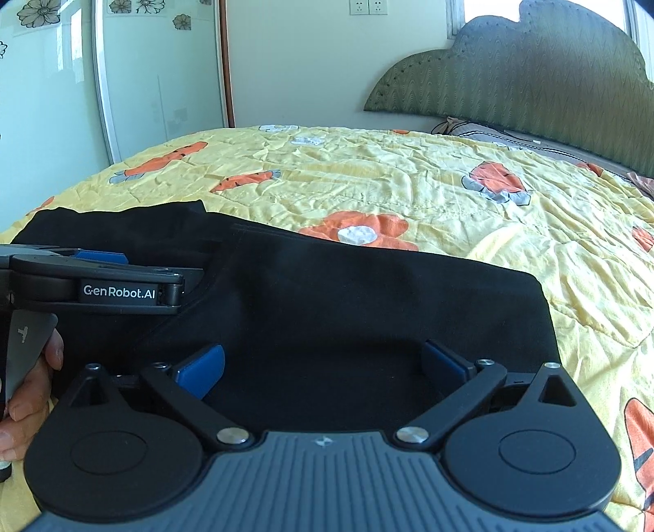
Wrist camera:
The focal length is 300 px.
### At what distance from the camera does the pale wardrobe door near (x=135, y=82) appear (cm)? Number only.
81.6

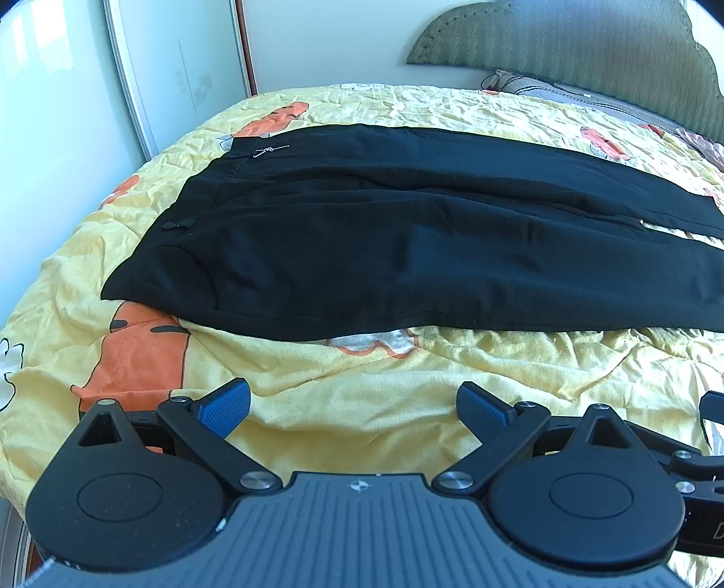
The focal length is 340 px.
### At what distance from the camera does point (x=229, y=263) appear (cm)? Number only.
22.6

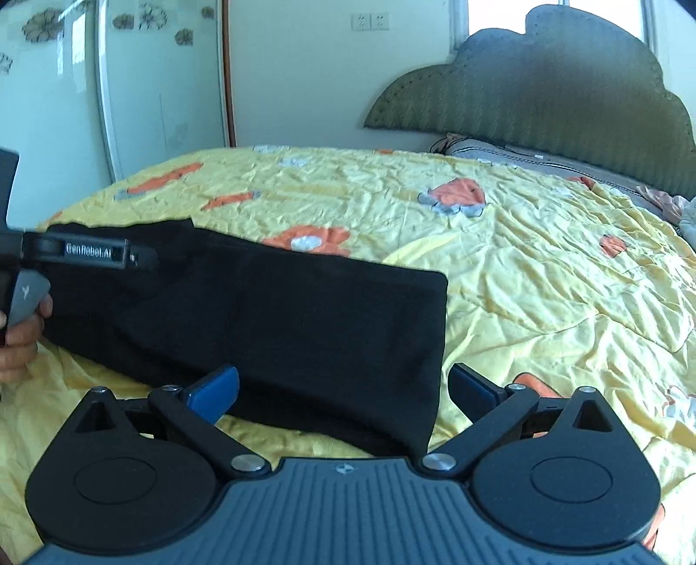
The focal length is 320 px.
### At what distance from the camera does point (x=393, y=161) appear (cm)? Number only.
65.9

